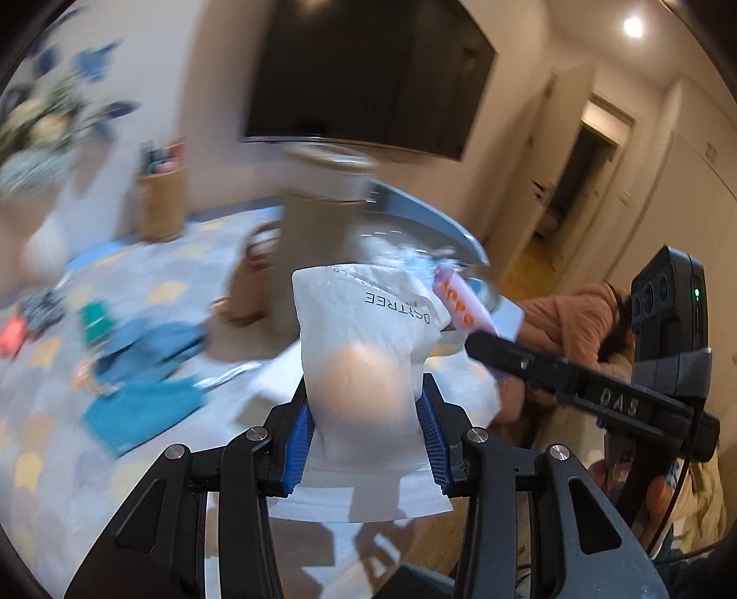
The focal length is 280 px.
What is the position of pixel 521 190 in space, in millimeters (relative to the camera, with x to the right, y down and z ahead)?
(1185, -884, 1778)

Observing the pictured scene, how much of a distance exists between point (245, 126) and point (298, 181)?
0.954 ft

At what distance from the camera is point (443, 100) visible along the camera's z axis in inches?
26.37

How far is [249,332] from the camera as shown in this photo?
28.5cm

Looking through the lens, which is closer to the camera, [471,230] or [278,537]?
[278,537]

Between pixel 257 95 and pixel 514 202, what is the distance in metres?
2.116

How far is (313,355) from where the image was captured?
0.097 m

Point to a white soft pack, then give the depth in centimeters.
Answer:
[369, 350], 9.7 centimeters

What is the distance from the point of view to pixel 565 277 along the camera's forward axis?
209.4cm

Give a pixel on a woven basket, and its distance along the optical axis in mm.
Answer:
[161, 203], 318 mm

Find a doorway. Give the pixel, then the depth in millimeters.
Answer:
[585,180], 2819 millimeters

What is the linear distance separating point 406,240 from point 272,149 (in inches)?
13.55

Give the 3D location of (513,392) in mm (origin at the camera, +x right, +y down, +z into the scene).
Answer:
(611, 346, 1014)

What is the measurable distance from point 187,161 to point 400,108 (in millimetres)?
499

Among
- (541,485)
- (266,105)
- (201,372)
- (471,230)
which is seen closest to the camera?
(541,485)

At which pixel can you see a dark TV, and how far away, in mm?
[369,74], 433 mm

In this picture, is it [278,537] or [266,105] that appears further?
[266,105]

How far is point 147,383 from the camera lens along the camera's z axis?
0.615 ft

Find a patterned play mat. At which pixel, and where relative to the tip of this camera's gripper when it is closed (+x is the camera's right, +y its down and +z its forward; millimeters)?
[138, 295], offset (-279, -50, 138)

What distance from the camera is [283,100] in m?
0.356

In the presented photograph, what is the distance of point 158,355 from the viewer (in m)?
0.209

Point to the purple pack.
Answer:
[463,307]

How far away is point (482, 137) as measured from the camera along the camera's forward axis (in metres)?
1.298
